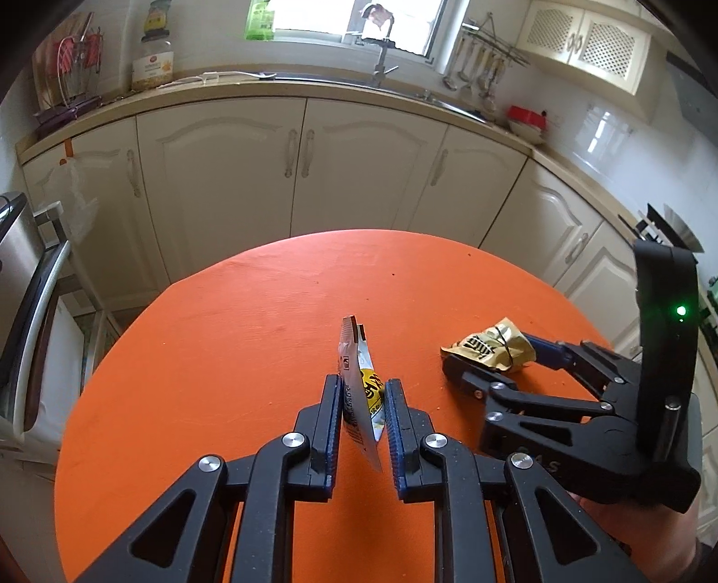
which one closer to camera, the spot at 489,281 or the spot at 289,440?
The spot at 289,440 is the nearer one.
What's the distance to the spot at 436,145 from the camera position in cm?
The spot at 436,145 sits about 73.3 centimeters away.
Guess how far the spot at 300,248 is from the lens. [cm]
About 28.7 centimeters from the camera.
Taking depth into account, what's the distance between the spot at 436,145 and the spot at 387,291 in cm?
roughly 65.5 centimeters
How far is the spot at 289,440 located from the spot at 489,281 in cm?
Around 30.2 centimeters.
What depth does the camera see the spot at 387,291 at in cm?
Looks like 26.7 centimeters.
